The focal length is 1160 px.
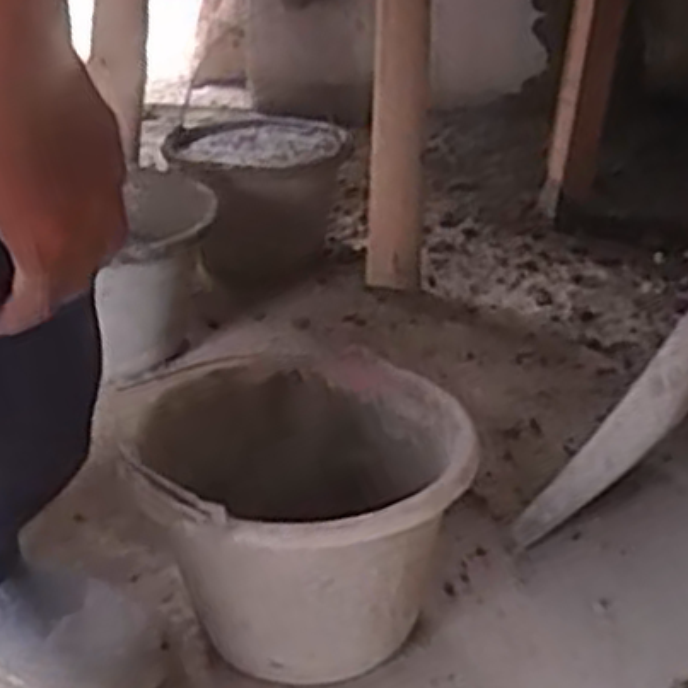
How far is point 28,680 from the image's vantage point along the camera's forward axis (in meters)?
0.783

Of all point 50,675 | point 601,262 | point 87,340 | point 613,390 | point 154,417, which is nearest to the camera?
point 87,340

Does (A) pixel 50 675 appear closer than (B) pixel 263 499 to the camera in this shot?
Yes

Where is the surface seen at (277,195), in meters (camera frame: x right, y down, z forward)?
(-0.083, -0.183, 1.429)

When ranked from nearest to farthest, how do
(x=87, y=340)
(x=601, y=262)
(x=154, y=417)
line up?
(x=87, y=340), (x=154, y=417), (x=601, y=262)

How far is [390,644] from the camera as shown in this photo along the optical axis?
807 millimetres

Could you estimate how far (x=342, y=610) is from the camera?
0.753m

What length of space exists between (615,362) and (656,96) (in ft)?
2.752

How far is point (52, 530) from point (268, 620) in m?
0.280

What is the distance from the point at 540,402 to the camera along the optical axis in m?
1.155

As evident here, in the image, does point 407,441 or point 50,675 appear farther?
point 407,441

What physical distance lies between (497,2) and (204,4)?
576mm

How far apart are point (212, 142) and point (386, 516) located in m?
0.848

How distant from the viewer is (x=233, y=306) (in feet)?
4.466

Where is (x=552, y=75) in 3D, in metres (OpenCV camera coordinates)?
(0.345, -0.447, 1.962)

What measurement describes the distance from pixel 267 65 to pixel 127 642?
1.548m

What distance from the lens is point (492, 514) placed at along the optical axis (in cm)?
101.1

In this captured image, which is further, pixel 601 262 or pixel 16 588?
pixel 601 262

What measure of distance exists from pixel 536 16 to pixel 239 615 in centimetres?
145.9

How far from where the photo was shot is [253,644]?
0.787 meters

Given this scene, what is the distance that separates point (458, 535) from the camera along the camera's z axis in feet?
3.196

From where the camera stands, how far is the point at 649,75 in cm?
195.5

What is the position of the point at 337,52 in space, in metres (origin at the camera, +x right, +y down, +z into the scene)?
(-0.013, -0.532, 2.115)
